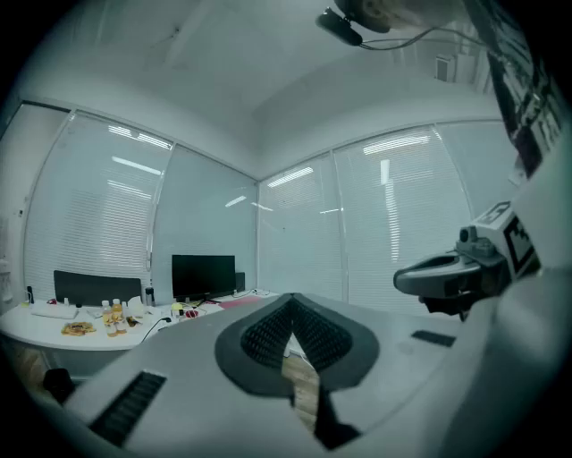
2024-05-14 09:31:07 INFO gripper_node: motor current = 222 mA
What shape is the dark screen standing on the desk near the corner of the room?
It is rectangular.
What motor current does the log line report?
222 mA
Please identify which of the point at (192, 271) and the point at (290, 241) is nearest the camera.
point at (192, 271)
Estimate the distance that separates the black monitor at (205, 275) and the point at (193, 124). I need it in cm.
174.4
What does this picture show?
A fisheye view from a gripper camera shows an office corner with glass walls, blinds, and a white desk holding a screen, some bottles and other small items.
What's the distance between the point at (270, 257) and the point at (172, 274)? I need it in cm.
108.4
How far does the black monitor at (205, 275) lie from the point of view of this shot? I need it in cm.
115.3
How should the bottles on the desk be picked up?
Gently, keeping them upright.
